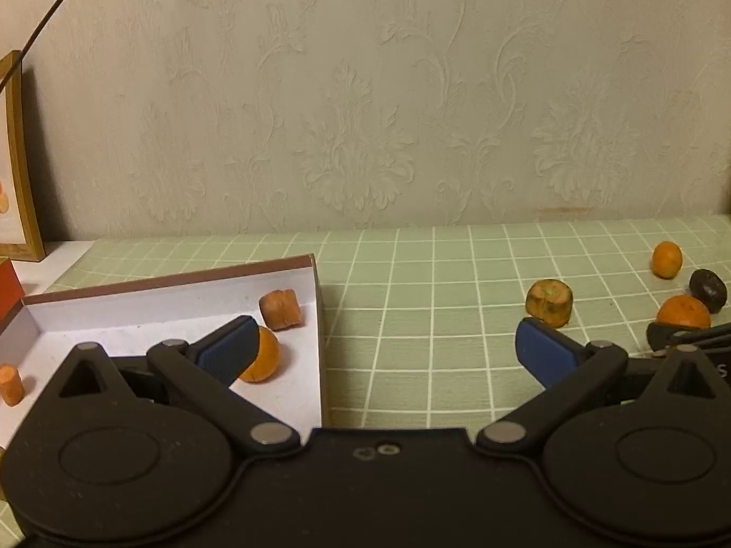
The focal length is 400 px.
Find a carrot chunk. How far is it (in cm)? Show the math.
Location: (281, 309)
Edge pixels: (274, 290), (287, 329)
Span in the image = √((287 − 274)² + (329 − 290)²) = 41 px
Physical span ≈ 3.2 cm
Depth = focal length × physical span / span in the image = 400 × 3.2 / 41 = 31.2 cm
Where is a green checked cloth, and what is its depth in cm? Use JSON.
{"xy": [426, 270], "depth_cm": 36.2}
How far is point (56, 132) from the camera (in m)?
0.459
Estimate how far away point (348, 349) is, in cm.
27.8
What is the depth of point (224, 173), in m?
0.466
